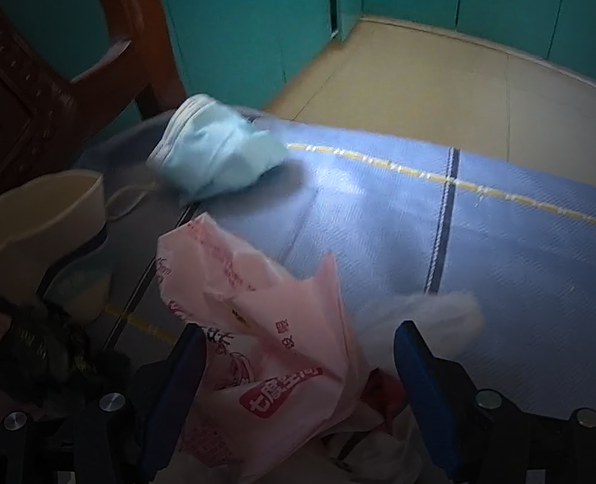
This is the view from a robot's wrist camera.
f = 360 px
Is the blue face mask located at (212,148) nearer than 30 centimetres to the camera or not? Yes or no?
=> yes
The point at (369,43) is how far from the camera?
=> 127 centimetres
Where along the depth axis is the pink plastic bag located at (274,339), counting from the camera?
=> 11 centimetres
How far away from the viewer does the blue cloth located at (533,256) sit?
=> 19 centimetres
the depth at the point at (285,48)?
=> 95 centimetres
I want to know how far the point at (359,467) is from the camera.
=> 10 centimetres
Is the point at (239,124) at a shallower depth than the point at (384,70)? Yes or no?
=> yes
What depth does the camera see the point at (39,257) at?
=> 15 centimetres
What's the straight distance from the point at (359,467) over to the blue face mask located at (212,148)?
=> 18 centimetres
